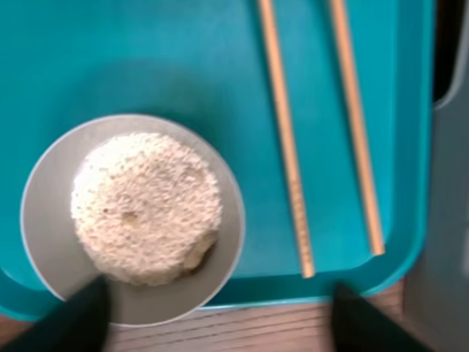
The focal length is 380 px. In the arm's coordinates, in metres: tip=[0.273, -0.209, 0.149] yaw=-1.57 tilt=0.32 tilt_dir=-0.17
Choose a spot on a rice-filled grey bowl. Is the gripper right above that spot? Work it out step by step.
Rice-filled grey bowl: at (147, 305)
Where the gripper would land: (207, 184)
Error right in the image ~ -0.036 m
Error up in the image ~ -0.070 m
Image right, in the arm's axes = (cos(yaw), sin(yaw)) = (cos(-1.57), sin(-1.57)) = (0.001, -1.000)
Image up, in the arm's axes = (-sin(yaw), cos(yaw)) = (1.000, 0.001)
Move = error right * image right + error up * image up = -0.036 * (0.001, -1.000) + (-0.070) * (1.000, 0.001) = (-0.070, 0.036) m
Target = tip + move = (0.273, -0.209) + (-0.070, 0.036) = (0.203, -0.173) m
Distance to move = sqrt((-0.070)**2 + 0.036**2) = 0.079 m
Lined up (within 0.02 m)? 0.079 >= 0.02, so no
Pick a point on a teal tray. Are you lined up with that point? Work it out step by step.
Teal tray: at (68, 39)
Where the gripper would land: (207, 184)
Error right in the image ~ -0.085 m
Error up in the image ~ 0.088 m
Image right, in the arm's axes = (cos(yaw), sin(yaw)) = (cos(-1.57), sin(-1.57)) = (0.001, -1.000)
Image up, in the arm's axes = (-sin(yaw), cos(yaw)) = (1.000, 0.001)
Move = error right * image right + error up * image up = -0.085 * (0.001, -1.000) + 0.088 * (1.000, 0.001) = (0.088, 0.085) m
Target = tip + move = (0.273, -0.209) + (0.088, 0.085) = (0.361, -0.124) m
Distance to move = sqrt(0.088**2 + 0.085**2) = 0.122 m
Lined up (within 0.02 m)? 0.122 >= 0.02, so no
